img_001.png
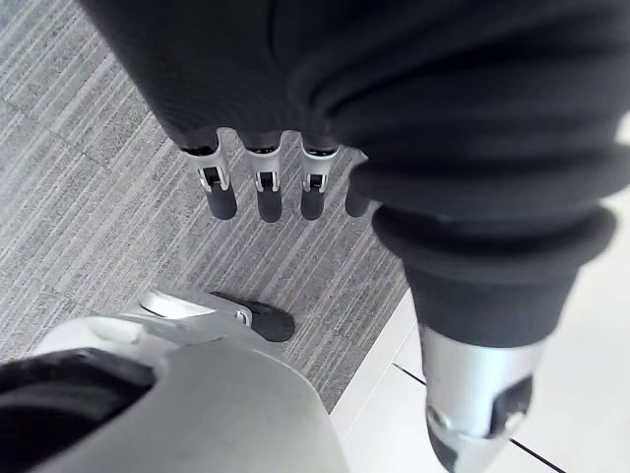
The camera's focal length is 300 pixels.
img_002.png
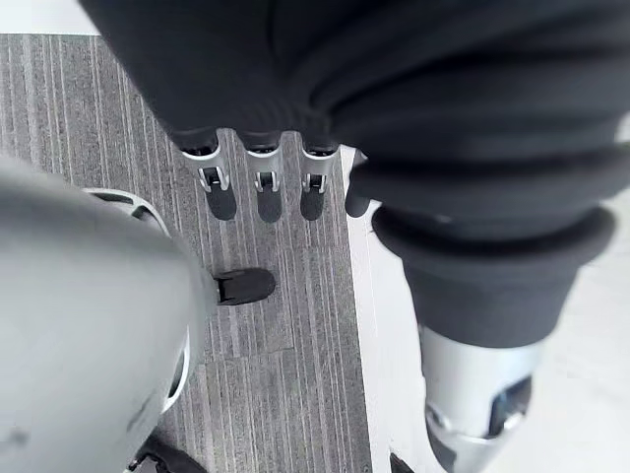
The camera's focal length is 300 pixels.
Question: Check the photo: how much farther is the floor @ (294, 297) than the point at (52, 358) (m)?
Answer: 0.531 m.

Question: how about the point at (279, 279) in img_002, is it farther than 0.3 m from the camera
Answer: Yep.

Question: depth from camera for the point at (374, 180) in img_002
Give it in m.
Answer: 0.070 m.

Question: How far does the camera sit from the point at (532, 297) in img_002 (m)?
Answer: 0.069 m.

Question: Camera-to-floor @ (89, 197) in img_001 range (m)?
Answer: 0.490 m.

